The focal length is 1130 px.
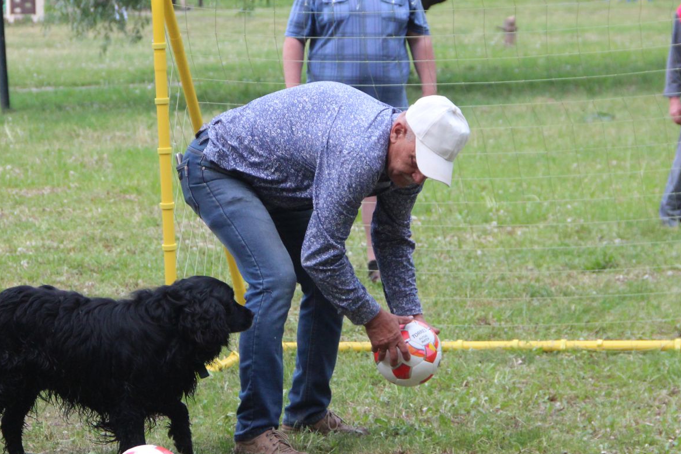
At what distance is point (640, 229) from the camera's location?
8.21 m

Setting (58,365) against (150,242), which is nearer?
(58,365)

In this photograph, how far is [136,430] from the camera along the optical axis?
13.8 feet

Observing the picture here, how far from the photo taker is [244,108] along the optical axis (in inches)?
175

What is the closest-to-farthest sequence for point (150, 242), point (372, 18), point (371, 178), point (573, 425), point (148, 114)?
point (371, 178) < point (573, 425) < point (372, 18) < point (150, 242) < point (148, 114)

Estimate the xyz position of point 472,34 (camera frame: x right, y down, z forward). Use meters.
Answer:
(2.04, -2.97, 17.48)

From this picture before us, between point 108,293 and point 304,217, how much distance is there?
2614mm

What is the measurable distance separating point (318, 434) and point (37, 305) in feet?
4.30

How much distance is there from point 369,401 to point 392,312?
35.1 inches

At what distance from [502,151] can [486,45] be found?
264 cm

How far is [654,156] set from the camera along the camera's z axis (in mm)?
10417

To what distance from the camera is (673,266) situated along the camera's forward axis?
7326 mm

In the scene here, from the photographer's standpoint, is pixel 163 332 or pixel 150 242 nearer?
pixel 163 332

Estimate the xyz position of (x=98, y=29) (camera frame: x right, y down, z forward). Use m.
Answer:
(-3.31, -2.71, 15.75)

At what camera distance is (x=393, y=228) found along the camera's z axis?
4.30 m

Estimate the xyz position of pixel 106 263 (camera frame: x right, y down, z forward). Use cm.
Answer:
(-152, 24, 743)

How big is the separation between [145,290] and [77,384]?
427mm

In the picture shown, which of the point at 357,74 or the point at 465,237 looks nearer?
the point at 357,74

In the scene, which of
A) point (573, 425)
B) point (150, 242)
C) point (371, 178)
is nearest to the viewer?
point (371, 178)

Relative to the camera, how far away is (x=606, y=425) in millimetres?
4826

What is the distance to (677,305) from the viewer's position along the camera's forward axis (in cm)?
654

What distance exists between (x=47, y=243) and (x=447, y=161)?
4.97 metres

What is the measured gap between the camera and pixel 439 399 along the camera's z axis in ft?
17.2
